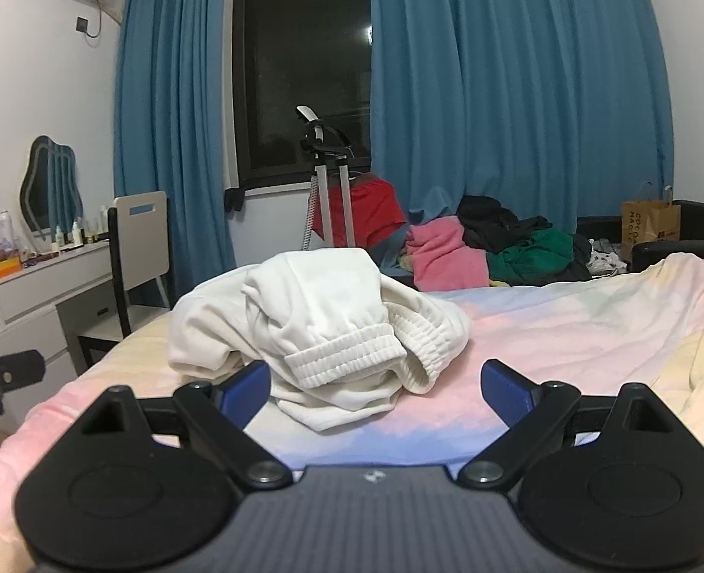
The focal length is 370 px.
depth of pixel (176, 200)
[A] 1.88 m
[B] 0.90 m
[A]
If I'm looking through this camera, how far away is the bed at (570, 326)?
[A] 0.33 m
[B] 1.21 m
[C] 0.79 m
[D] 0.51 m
[D]
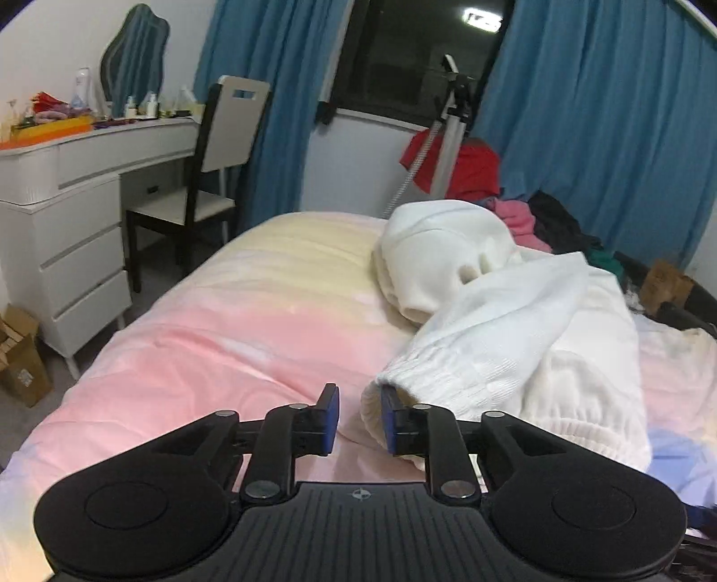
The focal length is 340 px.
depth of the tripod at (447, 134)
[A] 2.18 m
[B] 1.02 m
[B]
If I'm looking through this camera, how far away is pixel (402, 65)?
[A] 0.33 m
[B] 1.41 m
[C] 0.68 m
[B]
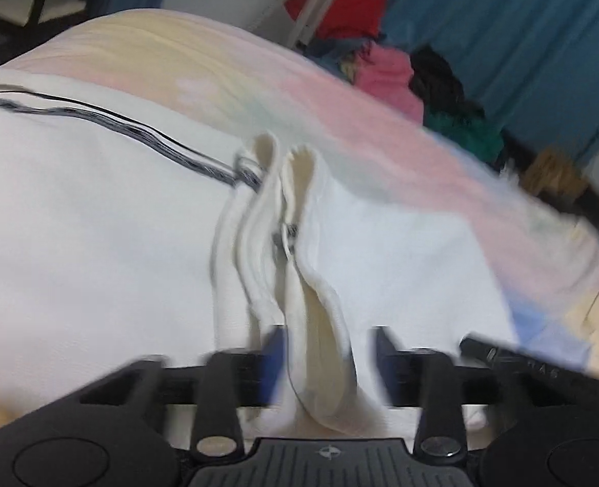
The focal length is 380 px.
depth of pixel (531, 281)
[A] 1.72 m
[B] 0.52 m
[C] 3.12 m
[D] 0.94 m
[B]
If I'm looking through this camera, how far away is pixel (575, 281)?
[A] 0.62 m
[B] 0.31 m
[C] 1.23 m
[A]
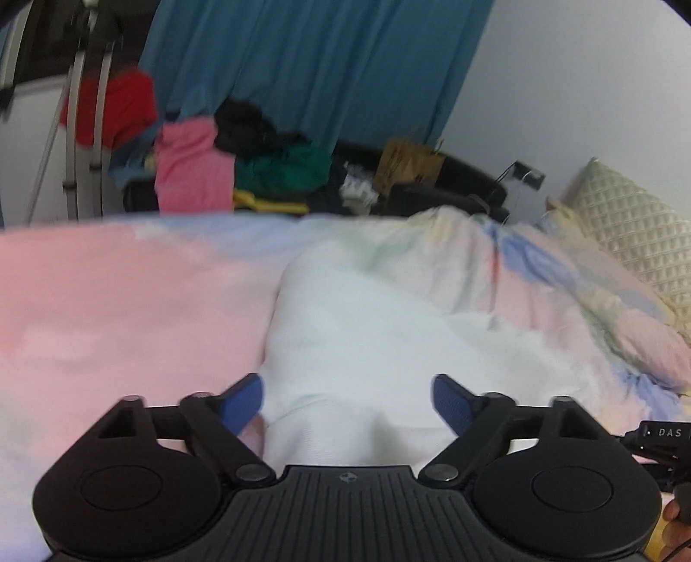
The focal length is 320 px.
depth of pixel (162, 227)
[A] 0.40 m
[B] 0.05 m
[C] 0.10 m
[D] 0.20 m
[A]
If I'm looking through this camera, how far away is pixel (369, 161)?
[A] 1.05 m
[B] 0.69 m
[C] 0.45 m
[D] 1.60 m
[D]
